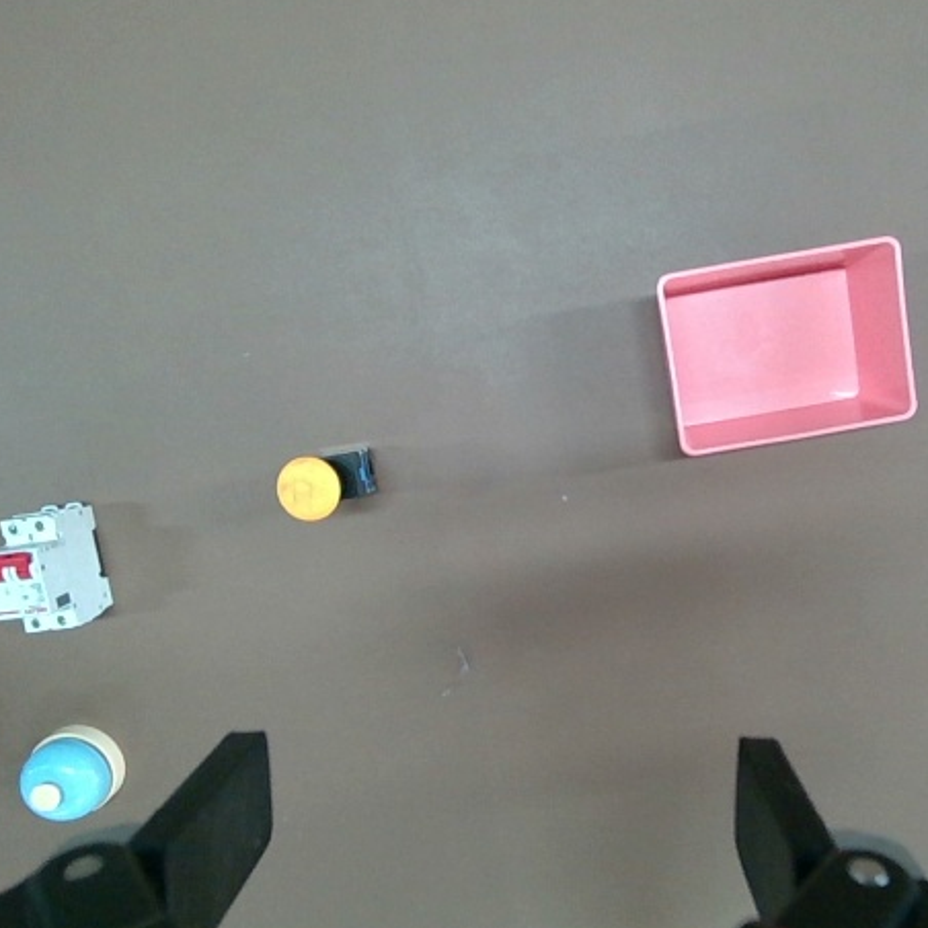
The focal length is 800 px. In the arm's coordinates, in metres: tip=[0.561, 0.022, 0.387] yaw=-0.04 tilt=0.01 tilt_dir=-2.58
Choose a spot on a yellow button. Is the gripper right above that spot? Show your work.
Yellow button: at (308, 491)
Spot straight below the gripper: (548, 486)
Offset right in the image ≈ -0.139 m
Offset up in the image ≈ 0.010 m
Image right, in the arm's axes = (cos(yaw), sin(yaw)) = (cos(-0.04), sin(-0.04)) = (0.999, -0.040)
Image up, in the arm's axes = (-sin(yaw), cos(yaw)) = (0.040, 0.999)
Move = offset right × image right + offset up × image up = -0.139 × (0.999, -0.040) + 0.010 × (0.040, 0.999) = (-0.138, 0.016) m
New position = tip + move = (0.561, 0.022) + (-0.138, 0.016) = (0.423, 0.038) m
Distance to move = √((-0.138)² + 0.016²) = 0.139 m
Lined up (within 0.02 m)? 0.139 ≥ 0.02, so no
